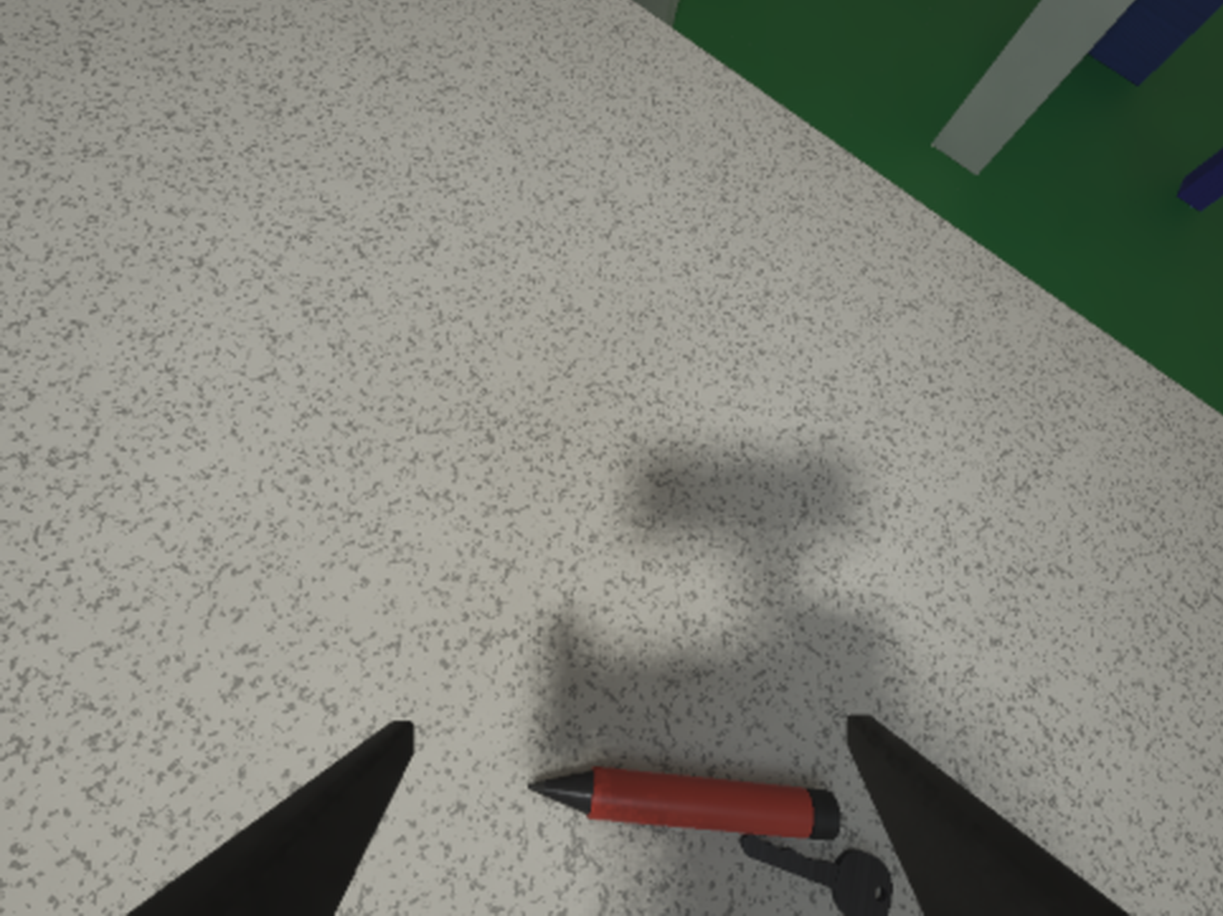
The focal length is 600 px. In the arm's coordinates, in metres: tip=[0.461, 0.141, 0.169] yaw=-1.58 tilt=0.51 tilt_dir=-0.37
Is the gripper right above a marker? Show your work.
Marker: at (696, 803)
Where the gripper would land: (570, 710)
Gap right in the image ≈ 0.038 m
Gap up in the image ≈ -0.026 m
Image right, in the arm's axes = (cos(yaw), sin(yaw)) = (cos(-1.58), sin(-1.58)) = (-0.009, -1.000)
Image up, in the arm's axes = (-sin(yaw), cos(yaw)) = (1.000, -0.009)
Move = gap right × image right + gap up × image up = 0.038 × (-0.009, -1.000) + (-0.026) × (1.000, -0.009) = (-0.026, -0.038) m
Goal = tip + move = (0.461, 0.141) + (-0.026, -0.038) = (0.435, 0.103) m
Distance to move = √((-0.026)² + (-0.038)²) = 0.046 m
Lined up (within 0.02 m)? 0.046 ≥ 0.02, so no
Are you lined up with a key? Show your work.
Key: at (838, 876)
Where the gripper would land: (570, 710)
Gap right in the image ≈ 0.087 m
Gap up in the image ≈ -0.049 m
Image right, in the arm's axes = (cos(yaw), sin(yaw)) = (cos(-1.58), sin(-1.58)) = (-0.009, -1.000)
Image up, in the arm's axes = (-sin(yaw), cos(yaw)) = (1.000, -0.009)
Move = gap right × image right + gap up × image up = 0.087 × (-0.009, -1.000) + (-0.049) × (1.000, -0.009) = (-0.050, -0.087) m
Goal = tip + move = (0.461, 0.141) + (-0.050, -0.087) = (0.411, 0.054) m
Distance to move = √((-0.050)² + (-0.087)²) = 0.100 m
Lined up (within 0.02 m)? 0.100 ≥ 0.02, so no
